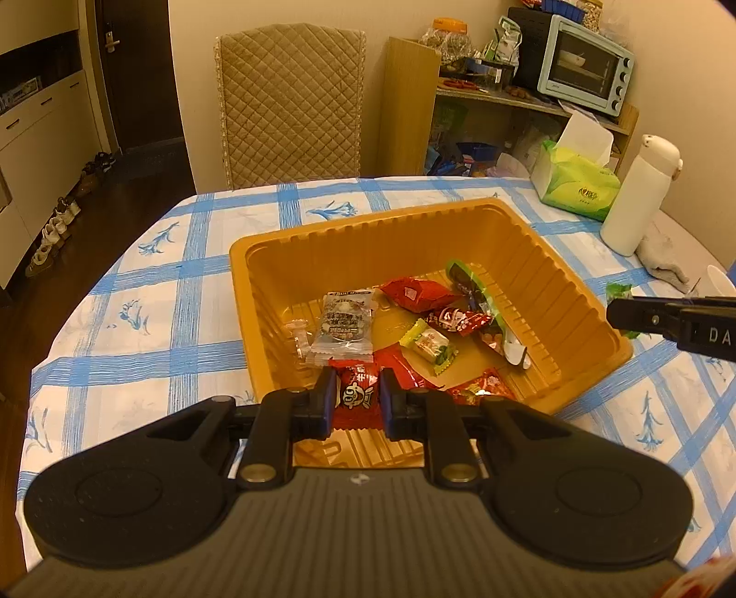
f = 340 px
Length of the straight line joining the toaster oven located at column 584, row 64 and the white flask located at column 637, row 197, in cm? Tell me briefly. Estimated: 91.4 cm.
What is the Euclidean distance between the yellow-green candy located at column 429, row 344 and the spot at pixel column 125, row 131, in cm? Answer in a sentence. The distance is about 318.7 cm.
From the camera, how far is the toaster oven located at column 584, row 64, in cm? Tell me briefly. Maybe 81.7 cm.
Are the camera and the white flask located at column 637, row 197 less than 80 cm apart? yes
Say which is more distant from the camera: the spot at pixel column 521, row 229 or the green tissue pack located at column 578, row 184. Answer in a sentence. That would be the green tissue pack located at column 578, row 184.
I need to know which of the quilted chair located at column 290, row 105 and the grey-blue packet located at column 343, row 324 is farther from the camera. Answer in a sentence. The quilted chair is the more distant one.
